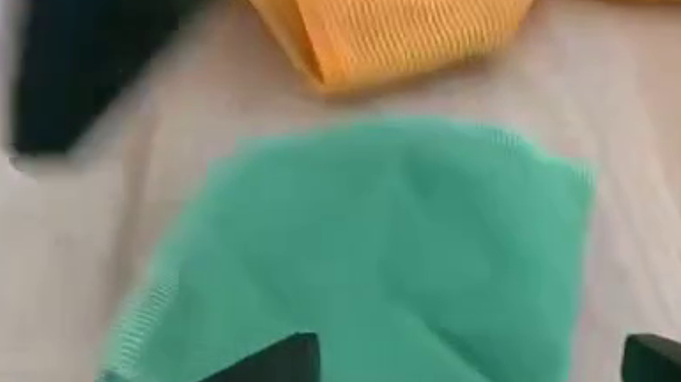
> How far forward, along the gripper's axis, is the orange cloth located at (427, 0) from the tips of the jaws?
Roughly 11.8 cm
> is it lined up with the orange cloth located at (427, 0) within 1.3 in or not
No
